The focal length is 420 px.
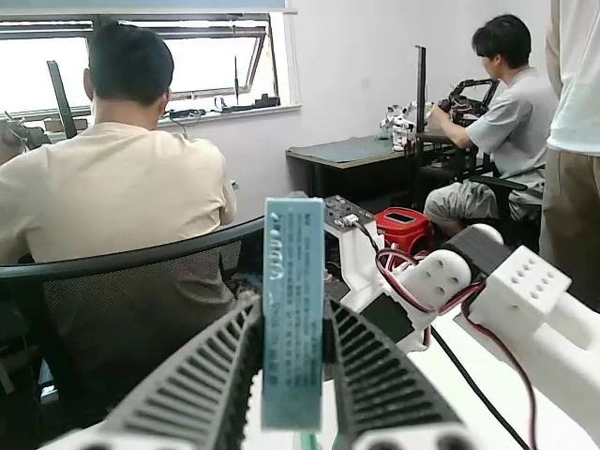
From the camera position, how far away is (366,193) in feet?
8.707

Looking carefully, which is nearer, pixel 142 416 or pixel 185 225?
pixel 142 416

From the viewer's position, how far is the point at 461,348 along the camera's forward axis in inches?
25.28

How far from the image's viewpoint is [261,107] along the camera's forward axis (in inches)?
101.33

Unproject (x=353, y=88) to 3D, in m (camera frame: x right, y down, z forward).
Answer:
(0.352, -0.922, 2.831)

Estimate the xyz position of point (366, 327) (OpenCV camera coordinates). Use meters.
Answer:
(0.018, 0.028, 0.115)

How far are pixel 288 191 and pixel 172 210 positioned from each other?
1923 millimetres

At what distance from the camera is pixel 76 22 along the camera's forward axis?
190.9 cm

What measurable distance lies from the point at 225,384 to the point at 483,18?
12.011 ft

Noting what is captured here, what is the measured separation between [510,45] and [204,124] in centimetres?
157.4

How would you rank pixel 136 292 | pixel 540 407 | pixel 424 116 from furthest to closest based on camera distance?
pixel 424 116, pixel 136 292, pixel 540 407

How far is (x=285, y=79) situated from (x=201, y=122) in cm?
58.8

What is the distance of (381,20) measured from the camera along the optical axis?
2.779 meters

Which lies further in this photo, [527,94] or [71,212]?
[527,94]

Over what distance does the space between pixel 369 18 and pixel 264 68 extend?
0.802m

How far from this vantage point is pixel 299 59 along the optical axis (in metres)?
2.595

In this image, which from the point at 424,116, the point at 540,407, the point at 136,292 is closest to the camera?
the point at 540,407

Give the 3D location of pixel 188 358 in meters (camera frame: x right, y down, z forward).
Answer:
(-0.026, 0.031, 0.098)

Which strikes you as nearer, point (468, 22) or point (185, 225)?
point (185, 225)

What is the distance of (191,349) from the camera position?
102 mm

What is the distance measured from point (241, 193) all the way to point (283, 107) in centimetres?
59.2

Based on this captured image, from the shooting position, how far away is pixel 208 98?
241.0cm

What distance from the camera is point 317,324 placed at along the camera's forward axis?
125 mm
